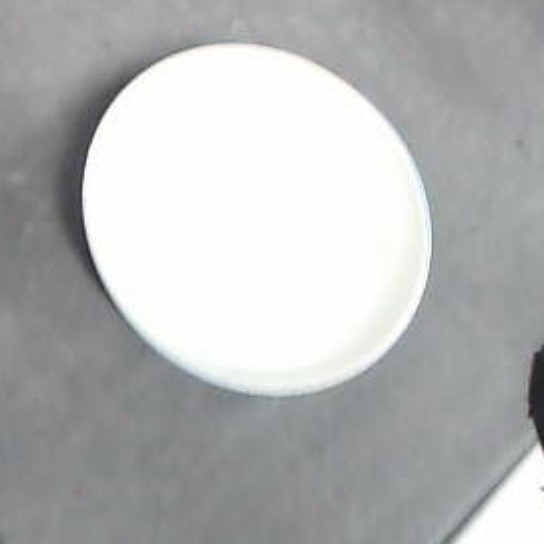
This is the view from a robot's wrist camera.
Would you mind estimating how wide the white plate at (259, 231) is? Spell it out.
twenty centimetres
